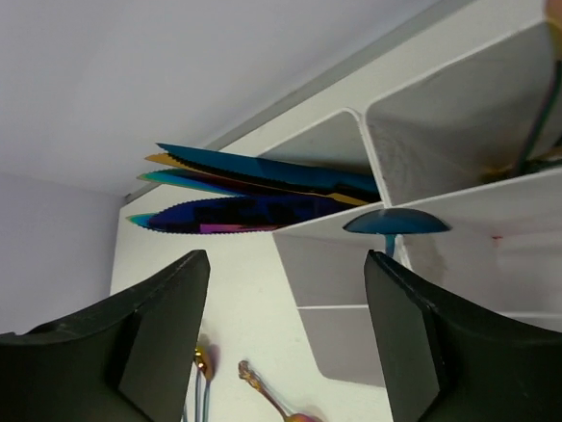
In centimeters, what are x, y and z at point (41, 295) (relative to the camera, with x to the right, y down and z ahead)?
(-54.4, 19.2, 86.1)

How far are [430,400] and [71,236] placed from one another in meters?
1.000

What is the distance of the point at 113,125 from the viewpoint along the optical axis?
0.607 meters

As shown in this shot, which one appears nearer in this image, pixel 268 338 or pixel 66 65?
pixel 268 338

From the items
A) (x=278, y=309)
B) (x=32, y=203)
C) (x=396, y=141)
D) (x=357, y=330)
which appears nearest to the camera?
(x=396, y=141)

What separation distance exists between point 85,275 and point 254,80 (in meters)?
0.711

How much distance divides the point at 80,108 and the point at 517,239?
1.881 feet

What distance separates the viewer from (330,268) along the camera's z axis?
28.0 cm

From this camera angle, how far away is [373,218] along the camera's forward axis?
0.180 meters

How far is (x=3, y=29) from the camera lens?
39.8 cm

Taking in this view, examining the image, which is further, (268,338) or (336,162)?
(268,338)

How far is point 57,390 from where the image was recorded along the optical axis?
5.6 cm

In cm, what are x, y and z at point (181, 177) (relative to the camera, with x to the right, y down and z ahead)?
(-6.4, -2.1, 24.5)

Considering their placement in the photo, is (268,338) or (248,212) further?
(268,338)

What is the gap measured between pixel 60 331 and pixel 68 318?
14 millimetres

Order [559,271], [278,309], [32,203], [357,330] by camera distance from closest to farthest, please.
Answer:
[559,271]
[357,330]
[278,309]
[32,203]

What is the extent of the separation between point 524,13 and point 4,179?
0.995m

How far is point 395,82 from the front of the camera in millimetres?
340

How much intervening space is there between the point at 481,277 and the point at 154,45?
39.2cm

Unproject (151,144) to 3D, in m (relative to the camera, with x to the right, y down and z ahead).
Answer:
(-0.230, -0.119, 0.673)

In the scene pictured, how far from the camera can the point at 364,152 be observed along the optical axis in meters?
0.235

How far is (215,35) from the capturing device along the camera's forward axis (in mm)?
394

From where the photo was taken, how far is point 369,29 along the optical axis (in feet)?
1.230
